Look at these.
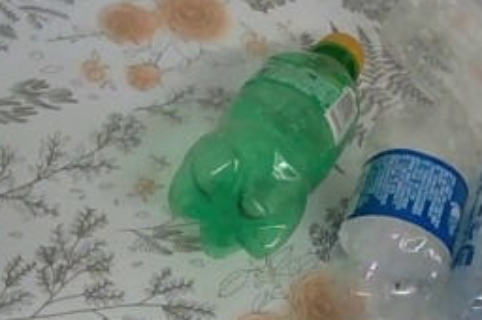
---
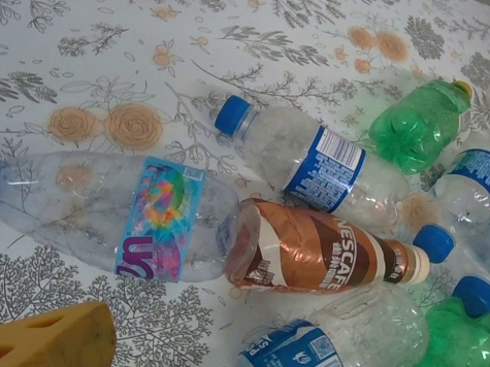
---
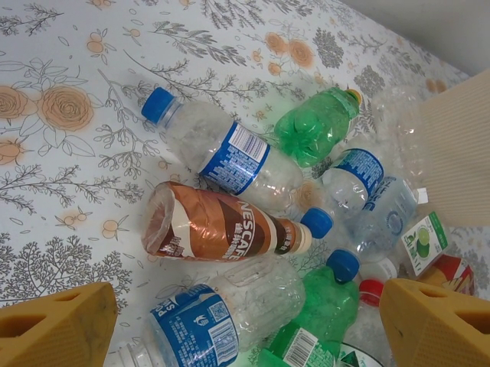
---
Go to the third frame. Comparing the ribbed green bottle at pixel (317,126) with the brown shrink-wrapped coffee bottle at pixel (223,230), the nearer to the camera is the brown shrink-wrapped coffee bottle.
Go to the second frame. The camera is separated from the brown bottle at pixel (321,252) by 259 mm.
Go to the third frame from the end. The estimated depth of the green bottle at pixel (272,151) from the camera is 330 mm.
